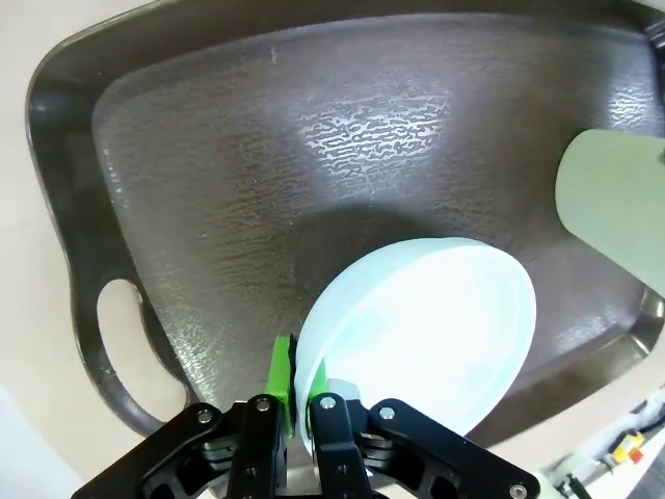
nearer of pixel (238, 175) and pixel (588, 341) = pixel (238, 175)
nearer of pixel (28, 292) and pixel (565, 209) = pixel (28, 292)
pixel (114, 379) distance from viewpoint (centimeters) = 15.1
